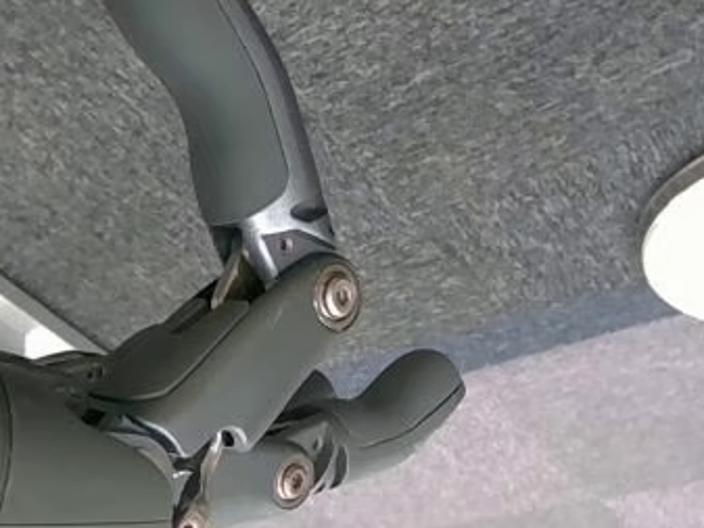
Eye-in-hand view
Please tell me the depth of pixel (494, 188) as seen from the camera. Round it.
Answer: 110 centimeters or so.
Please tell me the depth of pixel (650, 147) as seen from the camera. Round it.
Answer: 102 centimeters or so.
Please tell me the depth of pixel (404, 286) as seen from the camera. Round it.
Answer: 127 centimeters or so.
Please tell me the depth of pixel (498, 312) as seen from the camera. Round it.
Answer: 130 centimeters or so.
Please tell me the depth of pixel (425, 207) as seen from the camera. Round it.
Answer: 113 centimeters or so.
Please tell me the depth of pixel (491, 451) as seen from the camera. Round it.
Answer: 167 centimeters or so.
